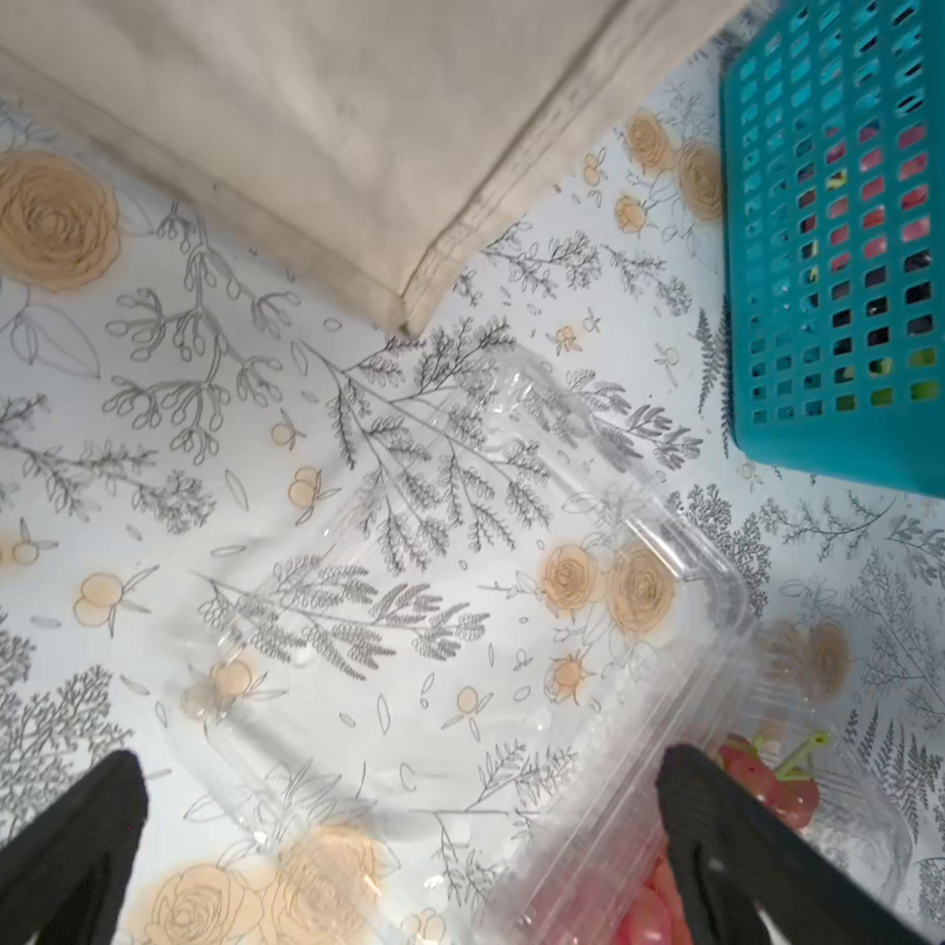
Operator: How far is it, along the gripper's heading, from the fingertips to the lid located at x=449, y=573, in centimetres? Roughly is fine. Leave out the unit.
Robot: 10
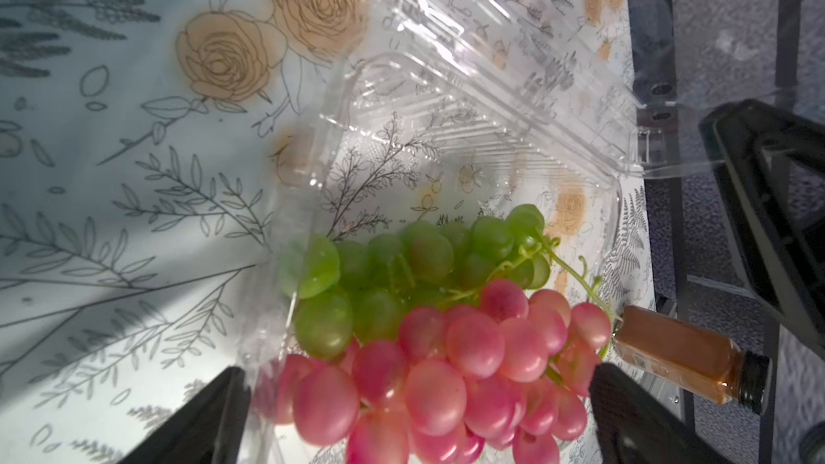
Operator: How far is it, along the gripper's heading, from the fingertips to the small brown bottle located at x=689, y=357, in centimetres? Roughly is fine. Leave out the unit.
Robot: 14
